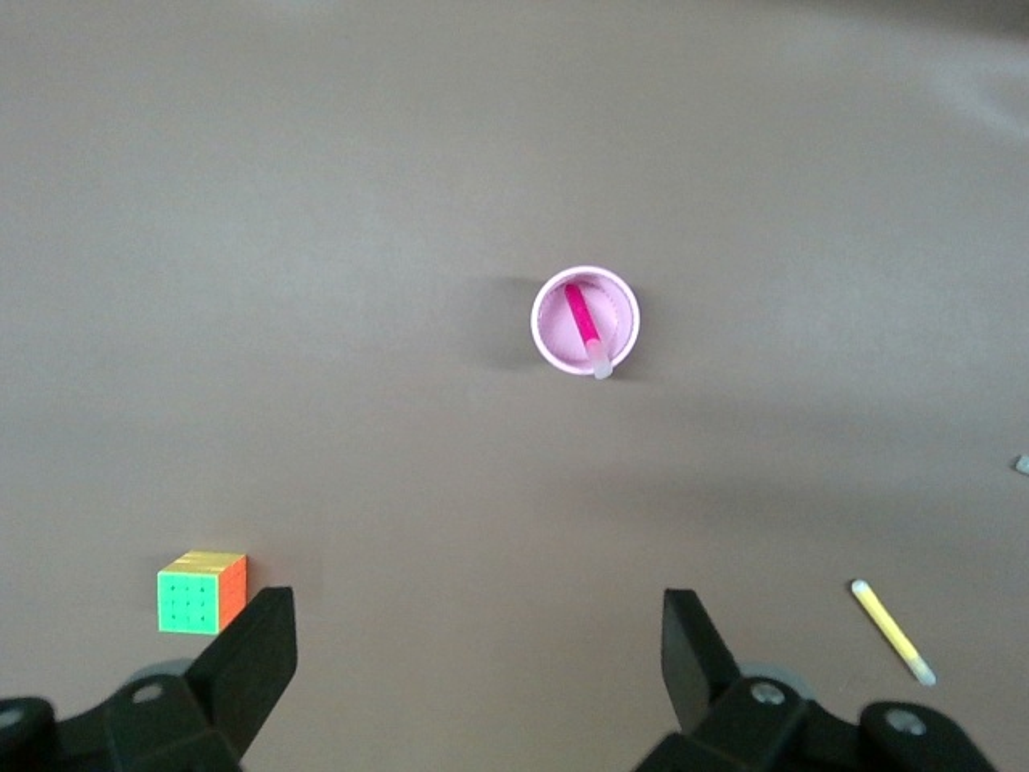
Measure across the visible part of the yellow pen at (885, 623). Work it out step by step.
Actual span: about 13.8 cm
Edges: (854, 580), (931, 684)
Span in pixels = sqrt((931 - 854)^2 + (684 - 580)^2) = 129 px
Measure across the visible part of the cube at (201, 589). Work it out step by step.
Actual span: about 8.0 cm
Edges: (199, 633), (204, 551)
Span in pixels = sqrt((204 - 199)^2 + (633 - 551)^2) = 82 px
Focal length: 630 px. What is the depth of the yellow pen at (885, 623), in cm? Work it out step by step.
Depth = focal length * actual span / span in pixels = 630 * 13.8 / 129 = 67.4 cm
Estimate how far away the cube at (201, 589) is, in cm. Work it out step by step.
Depth = focal length * actual span / span in pixels = 630 * 8.0 / 82 = 61.5 cm
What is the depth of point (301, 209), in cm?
61.1
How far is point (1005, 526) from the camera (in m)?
0.627
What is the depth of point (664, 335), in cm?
61.5
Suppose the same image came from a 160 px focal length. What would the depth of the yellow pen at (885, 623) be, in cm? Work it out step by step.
Depth = focal length * actual span / span in pixels = 160 * 13.8 / 129 = 17.1 cm
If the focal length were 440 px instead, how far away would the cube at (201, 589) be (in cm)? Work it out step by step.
Depth = focal length * actual span / span in pixels = 440 * 8.0 / 82 = 42.9 cm
